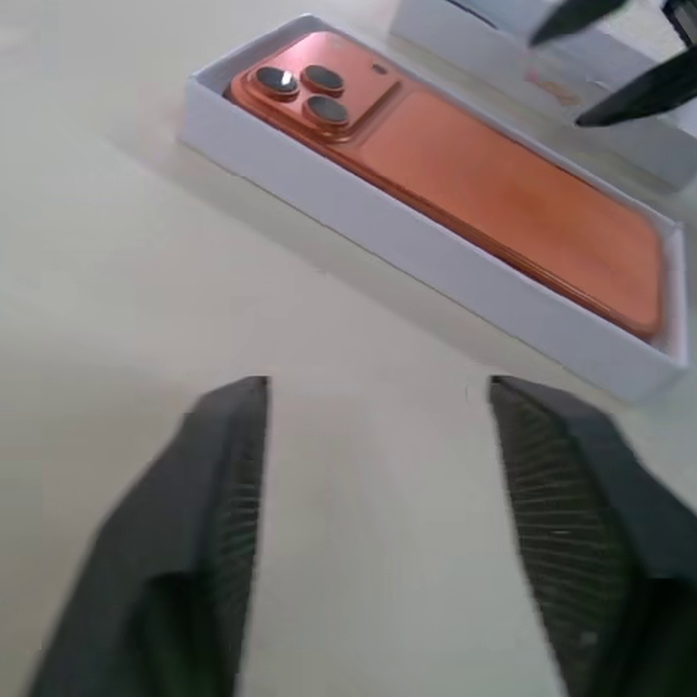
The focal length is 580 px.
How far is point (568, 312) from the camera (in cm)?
18.0
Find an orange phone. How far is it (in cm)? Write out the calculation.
Pixel: (327, 91)
Edge pixels: (270, 58), (660, 287)
Size in the image = √((660 − 270)² + (287 − 58)²) = 452 px
True size ≈ 15.8 cm
Distance = focal length × true size / size in the image = 580 × 15.8 / 452 = 20.3 cm
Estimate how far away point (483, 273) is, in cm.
18.4
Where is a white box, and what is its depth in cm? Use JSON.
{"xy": [632, 367], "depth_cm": 18.5}
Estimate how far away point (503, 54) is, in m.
0.309
